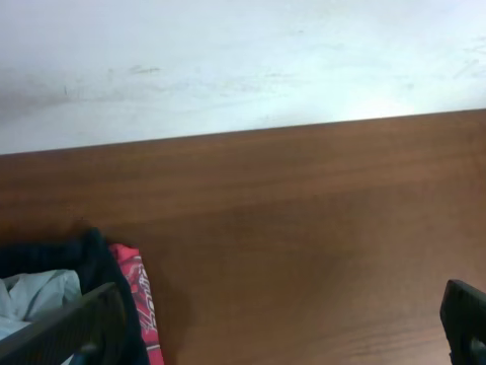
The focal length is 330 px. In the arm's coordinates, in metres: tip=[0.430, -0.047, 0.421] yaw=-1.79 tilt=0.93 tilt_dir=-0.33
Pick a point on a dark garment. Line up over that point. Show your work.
Dark garment: pixel (83, 254)
Where the gripper would land: (239, 337)
Offset right in the picture ≈ -0.218 m
Offset up in the picture ≈ 0.097 m
Picture right, in the arm's axes = (cos(yaw), sin(yaw)) = (cos(-1.79), sin(-1.79)) = (-0.217, -0.976)
Picture up, in the arm's axes = (-sin(yaw), cos(yaw)) = (0.976, -0.217)
Move = offset right × picture right + offset up × picture up = -0.218 × (-0.217, -0.976) + 0.097 × (0.976, -0.217) = (0.142, 0.192) m
Target = tip + move = (0.430, -0.047) + (0.142, 0.192) = (0.572, 0.145) m
Length of the move = √(0.142² + 0.192²) = 0.239 m
Lined up already (within 0.02 m)? 0.239 ≥ 0.02, so no
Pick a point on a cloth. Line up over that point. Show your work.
Cloth: pixel (126, 253)
Where the gripper would land: (239, 337)
Offset right in the picture ≈ -0.169 m
Offset up in the picture ≈ 0.106 m
Picture right, in the arm's axes = (cos(yaw), sin(yaw)) = (cos(-1.79), sin(-1.79)) = (-0.217, -0.976)
Picture up, in the arm's axes = (-sin(yaw), cos(yaw)) = (0.976, -0.217)
Move = offset right × picture right + offset up × picture up = -0.169 × (-0.217, -0.976) + 0.106 × (0.976, -0.217) = (0.140, 0.142) m
Target = tip + move = (0.430, -0.047) + (0.140, 0.142) = (0.570, 0.095) m
Length of the move = √(0.140² + 0.142²) = 0.199 m
Lined up already (within 0.02 m)? 0.199 ≥ 0.02, so no
